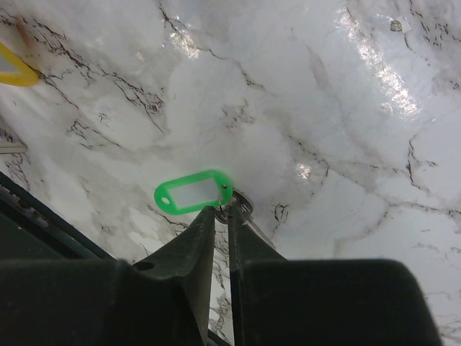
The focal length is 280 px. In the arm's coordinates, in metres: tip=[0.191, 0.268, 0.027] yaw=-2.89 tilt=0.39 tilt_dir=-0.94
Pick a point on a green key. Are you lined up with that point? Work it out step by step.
Green key: pixel (193, 195)
Where the gripper would land: (225, 197)
Offset right in the picture ≈ -0.019 m
Offset up in the picture ≈ -0.001 m
Picture right, in the arm's axes = (cos(yaw), sin(yaw)) = (cos(-2.89), sin(-2.89)) = (-0.969, -0.249)
Picture up, in the arm's axes = (-sin(yaw), cos(yaw)) = (0.249, -0.969)
Move = offset right * picture right + offset up * picture up = -0.019 * (-0.969, -0.249) + (-0.001) * (0.249, -0.969) = (0.018, 0.006) m
Goal = tip + move = (0.191, 0.268) + (0.018, 0.006) = (0.209, 0.274) m
Length of the move = sqrt(0.018^2 + 0.006^2) = 0.019 m
Lined up (within 0.02 m)? 0.019 < 0.02, so yes
